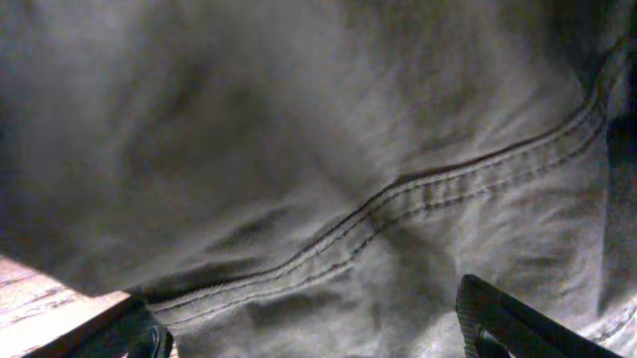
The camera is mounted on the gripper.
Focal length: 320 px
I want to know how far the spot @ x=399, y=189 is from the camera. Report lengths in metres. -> 0.117 meters
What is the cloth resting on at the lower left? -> A light wood-like surface.
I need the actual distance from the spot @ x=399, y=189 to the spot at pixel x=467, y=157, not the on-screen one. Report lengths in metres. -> 0.031 meters
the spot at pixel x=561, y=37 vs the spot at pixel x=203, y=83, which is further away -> the spot at pixel x=561, y=37
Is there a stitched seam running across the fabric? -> Yes, there is.
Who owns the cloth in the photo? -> The photo can't tell us who owns it.
